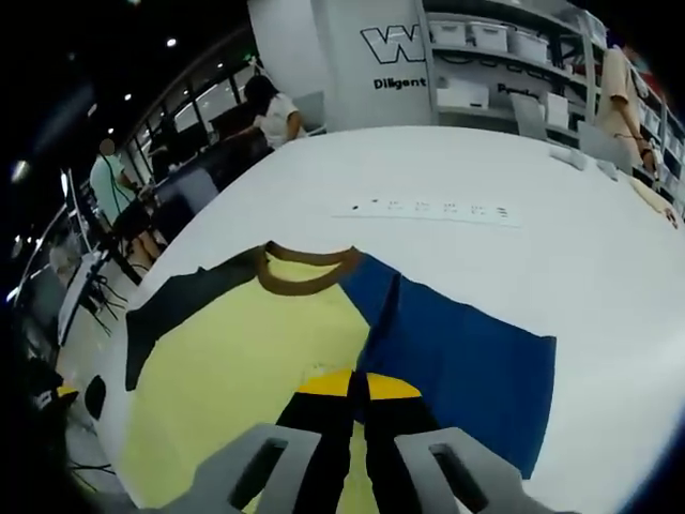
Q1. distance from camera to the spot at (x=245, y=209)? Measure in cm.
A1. about 44.2 cm

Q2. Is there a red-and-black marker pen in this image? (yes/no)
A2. no

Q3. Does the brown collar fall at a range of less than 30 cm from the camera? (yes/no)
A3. yes

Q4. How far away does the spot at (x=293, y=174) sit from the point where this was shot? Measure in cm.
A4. about 52.7 cm

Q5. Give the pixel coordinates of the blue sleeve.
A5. (x=471, y=359)

